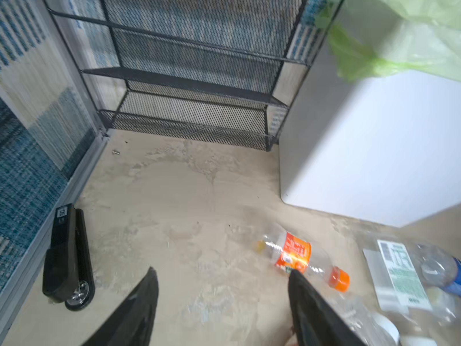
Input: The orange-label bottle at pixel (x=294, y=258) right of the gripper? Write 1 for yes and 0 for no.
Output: 1
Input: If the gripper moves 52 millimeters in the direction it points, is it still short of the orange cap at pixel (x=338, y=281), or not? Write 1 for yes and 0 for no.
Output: 1
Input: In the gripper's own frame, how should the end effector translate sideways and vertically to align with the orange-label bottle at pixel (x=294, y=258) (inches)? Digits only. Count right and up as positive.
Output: (4.4, -6.3)
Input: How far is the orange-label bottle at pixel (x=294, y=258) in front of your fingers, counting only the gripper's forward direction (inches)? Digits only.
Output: 5.6
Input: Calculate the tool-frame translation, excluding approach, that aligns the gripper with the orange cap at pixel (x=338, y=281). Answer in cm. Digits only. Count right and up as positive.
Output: (17.9, -19.0)
